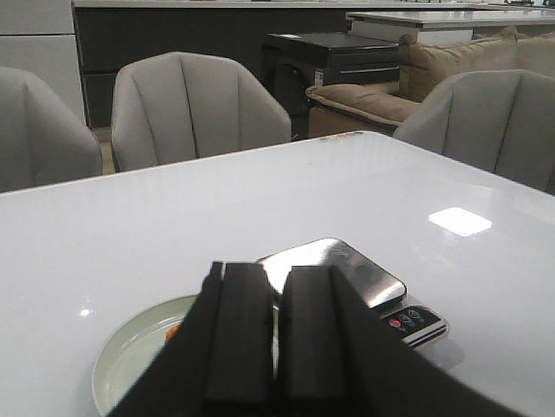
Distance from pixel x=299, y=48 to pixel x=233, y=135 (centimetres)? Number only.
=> 109.4
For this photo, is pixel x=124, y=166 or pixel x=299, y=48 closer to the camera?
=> pixel x=124, y=166
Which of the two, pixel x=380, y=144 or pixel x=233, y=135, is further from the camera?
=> pixel x=233, y=135
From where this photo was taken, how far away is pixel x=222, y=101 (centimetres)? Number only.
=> 128.3
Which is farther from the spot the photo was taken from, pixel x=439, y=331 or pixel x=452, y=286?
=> pixel x=452, y=286
